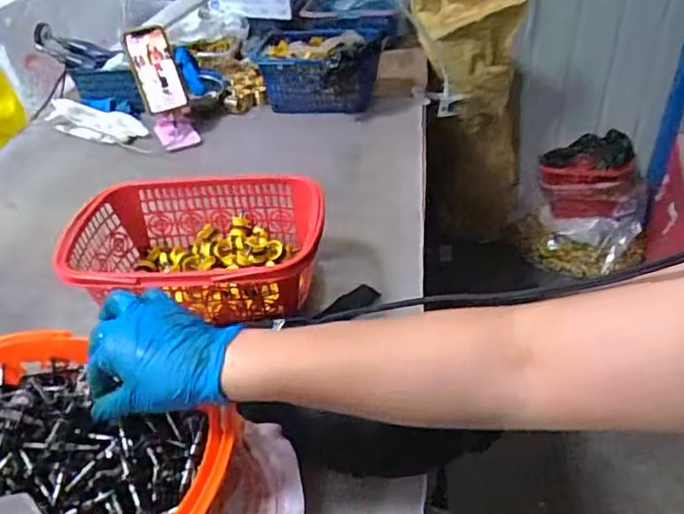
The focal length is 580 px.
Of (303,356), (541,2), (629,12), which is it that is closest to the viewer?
(303,356)

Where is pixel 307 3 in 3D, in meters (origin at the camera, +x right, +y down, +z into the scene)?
(-0.080, -0.595, 1.368)

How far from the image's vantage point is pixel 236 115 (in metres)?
1.107

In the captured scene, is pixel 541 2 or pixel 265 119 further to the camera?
pixel 541 2

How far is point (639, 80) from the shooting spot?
5.054 ft

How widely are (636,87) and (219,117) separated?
3.715 ft

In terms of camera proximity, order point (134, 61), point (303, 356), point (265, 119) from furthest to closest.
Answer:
point (265, 119) → point (134, 61) → point (303, 356)

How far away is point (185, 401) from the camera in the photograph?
15.84 inches

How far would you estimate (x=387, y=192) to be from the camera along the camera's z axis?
0.890 metres

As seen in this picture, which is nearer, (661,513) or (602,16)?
(661,513)

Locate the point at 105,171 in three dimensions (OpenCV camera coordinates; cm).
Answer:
(-40.6, -14.7, 99.9)

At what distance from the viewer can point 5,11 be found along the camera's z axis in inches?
48.98

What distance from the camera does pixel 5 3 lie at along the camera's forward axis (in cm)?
124.4

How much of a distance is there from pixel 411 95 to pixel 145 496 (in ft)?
3.065

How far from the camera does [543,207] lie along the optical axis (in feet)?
5.354

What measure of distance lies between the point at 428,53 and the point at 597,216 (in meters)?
0.609

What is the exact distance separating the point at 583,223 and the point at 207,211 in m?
1.102

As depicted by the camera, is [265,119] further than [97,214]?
Yes

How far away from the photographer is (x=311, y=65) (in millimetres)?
1026

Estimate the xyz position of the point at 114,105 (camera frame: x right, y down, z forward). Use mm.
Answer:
(-441, -293, 1129)

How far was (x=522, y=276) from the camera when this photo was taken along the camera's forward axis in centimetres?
162.7

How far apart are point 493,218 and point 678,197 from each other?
445 millimetres

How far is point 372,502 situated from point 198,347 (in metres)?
0.212
